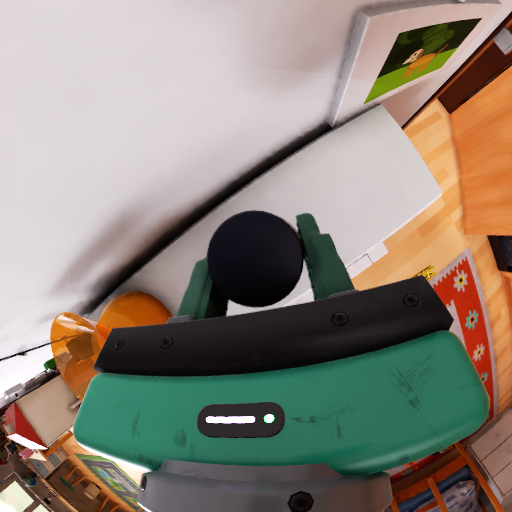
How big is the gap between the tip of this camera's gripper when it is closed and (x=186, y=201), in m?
0.153

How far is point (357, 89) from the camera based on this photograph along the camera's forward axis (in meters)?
0.196

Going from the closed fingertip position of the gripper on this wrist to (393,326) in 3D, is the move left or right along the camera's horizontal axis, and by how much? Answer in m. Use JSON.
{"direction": "right", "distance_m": 0.028}

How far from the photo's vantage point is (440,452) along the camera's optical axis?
1068mm

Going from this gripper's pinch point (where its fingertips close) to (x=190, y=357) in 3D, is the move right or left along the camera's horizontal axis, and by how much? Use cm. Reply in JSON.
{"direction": "left", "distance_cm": 2.3}

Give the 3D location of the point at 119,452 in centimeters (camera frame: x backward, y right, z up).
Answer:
(-3.7, -3.3, -4.8)

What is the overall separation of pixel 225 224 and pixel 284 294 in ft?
0.121

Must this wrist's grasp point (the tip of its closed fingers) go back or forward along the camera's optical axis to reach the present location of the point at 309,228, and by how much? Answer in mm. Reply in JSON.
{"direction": "back", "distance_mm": 28}

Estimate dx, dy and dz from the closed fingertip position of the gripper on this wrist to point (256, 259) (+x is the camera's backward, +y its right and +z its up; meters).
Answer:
(0.058, -0.005, -0.014)

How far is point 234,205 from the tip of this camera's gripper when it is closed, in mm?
159

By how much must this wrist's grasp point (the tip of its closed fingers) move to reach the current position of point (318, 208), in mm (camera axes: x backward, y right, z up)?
(-132, 72, 46)

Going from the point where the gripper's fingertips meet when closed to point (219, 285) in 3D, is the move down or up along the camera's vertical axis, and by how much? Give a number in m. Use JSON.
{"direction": "down", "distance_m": 0.025}

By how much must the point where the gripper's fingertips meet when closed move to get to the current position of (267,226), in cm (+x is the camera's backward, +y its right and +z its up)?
(5.9, -0.1, -0.1)

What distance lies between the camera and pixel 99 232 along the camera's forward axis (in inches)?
7.45

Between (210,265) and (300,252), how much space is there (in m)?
0.037

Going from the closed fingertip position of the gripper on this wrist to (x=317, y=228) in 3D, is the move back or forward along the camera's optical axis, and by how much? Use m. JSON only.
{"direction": "back", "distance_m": 0.027}

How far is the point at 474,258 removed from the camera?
3.529 ft

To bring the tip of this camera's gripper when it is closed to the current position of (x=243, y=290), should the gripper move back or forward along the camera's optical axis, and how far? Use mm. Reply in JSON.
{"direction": "back", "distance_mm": 56}

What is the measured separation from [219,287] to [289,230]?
37mm

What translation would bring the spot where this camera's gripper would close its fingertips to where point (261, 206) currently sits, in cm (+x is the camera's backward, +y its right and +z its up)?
(-14.2, 0.2, 4.9)
